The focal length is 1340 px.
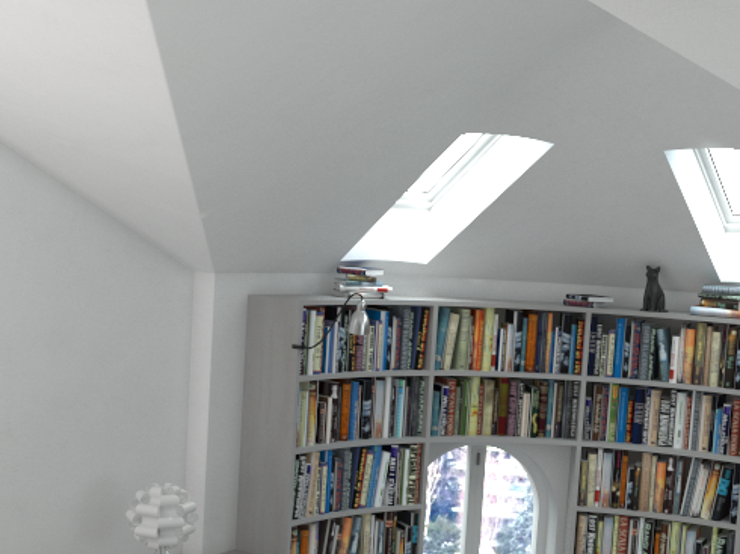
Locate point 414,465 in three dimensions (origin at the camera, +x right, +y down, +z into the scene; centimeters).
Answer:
(25, 106, 746)

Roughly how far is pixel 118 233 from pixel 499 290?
2.50 m

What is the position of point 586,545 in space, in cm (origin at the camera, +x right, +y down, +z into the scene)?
(127, 157, 773)

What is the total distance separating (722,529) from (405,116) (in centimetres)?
332

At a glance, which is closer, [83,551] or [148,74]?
[148,74]

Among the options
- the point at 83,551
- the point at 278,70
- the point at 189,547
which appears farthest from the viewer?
the point at 189,547

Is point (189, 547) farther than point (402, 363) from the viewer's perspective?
No

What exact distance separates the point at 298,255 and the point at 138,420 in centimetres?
122

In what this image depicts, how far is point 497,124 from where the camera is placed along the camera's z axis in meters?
6.44

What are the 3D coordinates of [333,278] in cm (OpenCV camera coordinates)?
(-20, 1, 747)

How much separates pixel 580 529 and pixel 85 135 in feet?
12.7

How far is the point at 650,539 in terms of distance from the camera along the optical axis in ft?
25.0

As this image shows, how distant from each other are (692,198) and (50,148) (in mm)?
3380

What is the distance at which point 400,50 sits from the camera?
523 cm

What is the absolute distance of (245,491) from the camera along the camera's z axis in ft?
23.1

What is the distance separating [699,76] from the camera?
20.1 ft

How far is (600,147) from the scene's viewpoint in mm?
6745

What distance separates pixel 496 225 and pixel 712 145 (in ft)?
4.32

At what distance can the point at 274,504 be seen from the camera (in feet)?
22.8

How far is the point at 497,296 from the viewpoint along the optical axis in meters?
7.92

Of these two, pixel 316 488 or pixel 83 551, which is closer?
pixel 83 551

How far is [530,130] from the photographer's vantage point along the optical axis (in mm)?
6571

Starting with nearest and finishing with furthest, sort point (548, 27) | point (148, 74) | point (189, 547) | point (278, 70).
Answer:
point (148, 74)
point (278, 70)
point (548, 27)
point (189, 547)
